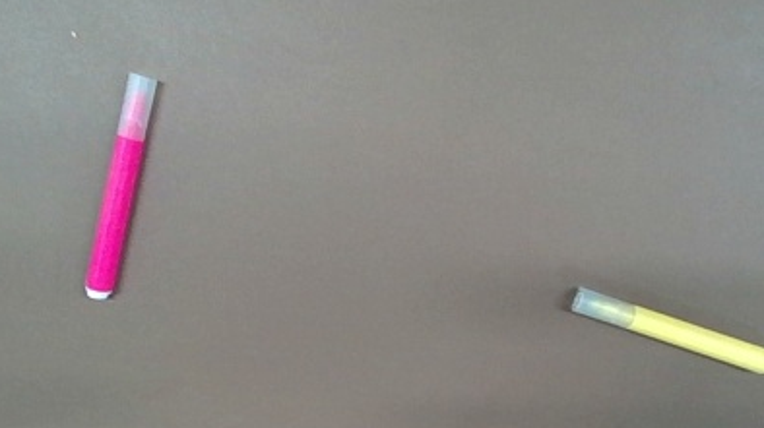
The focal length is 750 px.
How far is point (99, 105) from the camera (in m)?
0.429
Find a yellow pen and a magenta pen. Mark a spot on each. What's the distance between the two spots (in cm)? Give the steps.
Yellow pen: pixel (590, 303), depth ≈ 45.5 cm
Magenta pen: pixel (142, 88), depth ≈ 42.5 cm
Difference in the image plane ≈ 28.9 cm
Depth difference = 45.5 - 42.5 = 3.0 cm
Total distance = √(difference in the image plane² + depth difference²) = √(28.9² + 3.0²) = 29.1 cm
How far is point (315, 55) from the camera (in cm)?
42.3
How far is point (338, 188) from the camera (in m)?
0.442
